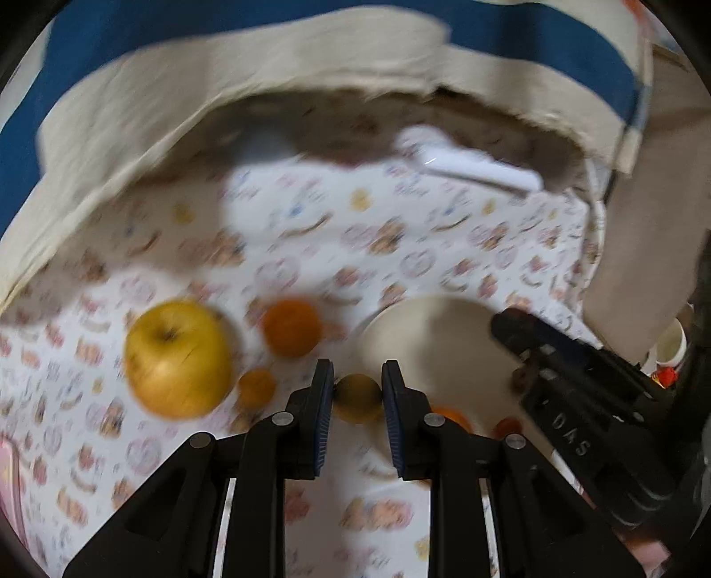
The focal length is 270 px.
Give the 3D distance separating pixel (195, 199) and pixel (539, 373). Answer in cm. 22.1cm
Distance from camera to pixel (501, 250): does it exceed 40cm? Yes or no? no
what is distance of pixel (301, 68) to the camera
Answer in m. 0.105m
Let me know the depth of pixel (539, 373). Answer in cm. 8.8cm
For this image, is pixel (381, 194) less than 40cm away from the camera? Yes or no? yes
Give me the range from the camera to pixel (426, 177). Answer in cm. 20.3cm
